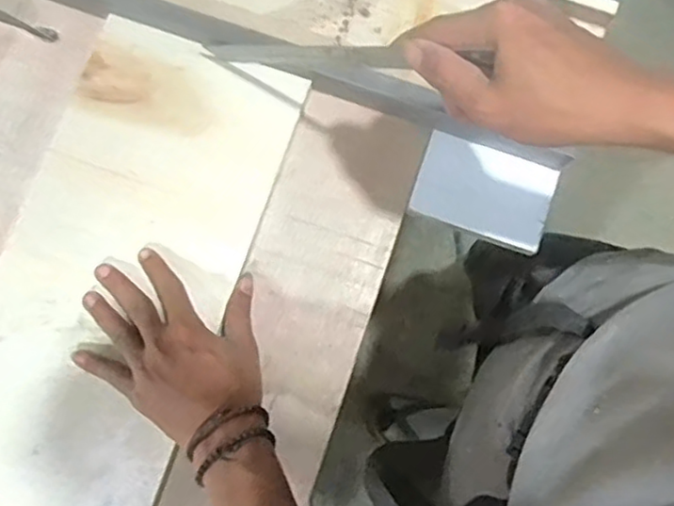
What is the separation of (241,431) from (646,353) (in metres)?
0.264

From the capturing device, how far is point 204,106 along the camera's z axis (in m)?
0.598

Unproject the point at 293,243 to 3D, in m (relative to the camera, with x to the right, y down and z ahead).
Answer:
(-0.038, -0.009, 0.591)

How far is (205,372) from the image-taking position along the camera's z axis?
50.1 centimetres

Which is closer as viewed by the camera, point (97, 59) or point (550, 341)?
point (550, 341)

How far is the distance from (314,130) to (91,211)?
0.678 ft

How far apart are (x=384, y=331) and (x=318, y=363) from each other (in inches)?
36.20

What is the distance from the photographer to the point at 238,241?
579 mm

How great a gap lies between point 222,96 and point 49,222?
0.184 metres

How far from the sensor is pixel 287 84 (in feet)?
1.956

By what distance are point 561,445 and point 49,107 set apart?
19.81 inches

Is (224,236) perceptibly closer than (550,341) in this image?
No

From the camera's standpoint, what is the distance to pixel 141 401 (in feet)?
1.714

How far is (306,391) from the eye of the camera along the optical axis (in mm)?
575

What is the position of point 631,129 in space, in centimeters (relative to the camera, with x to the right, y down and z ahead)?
(15.1, -6.3, 34.3)

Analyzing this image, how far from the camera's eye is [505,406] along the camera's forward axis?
0.466 metres

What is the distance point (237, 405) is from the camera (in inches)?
19.17

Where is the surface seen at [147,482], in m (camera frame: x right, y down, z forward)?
(-0.152, 0.183, 0.548)

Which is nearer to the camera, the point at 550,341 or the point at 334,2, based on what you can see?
the point at 550,341

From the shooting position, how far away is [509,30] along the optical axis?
34.9cm

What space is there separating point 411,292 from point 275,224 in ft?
3.095

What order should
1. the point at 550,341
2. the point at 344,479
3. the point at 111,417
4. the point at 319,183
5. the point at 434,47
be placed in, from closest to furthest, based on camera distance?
the point at 434,47 < the point at 550,341 < the point at 111,417 < the point at 319,183 < the point at 344,479

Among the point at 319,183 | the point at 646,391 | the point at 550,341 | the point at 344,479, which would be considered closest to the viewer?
the point at 646,391
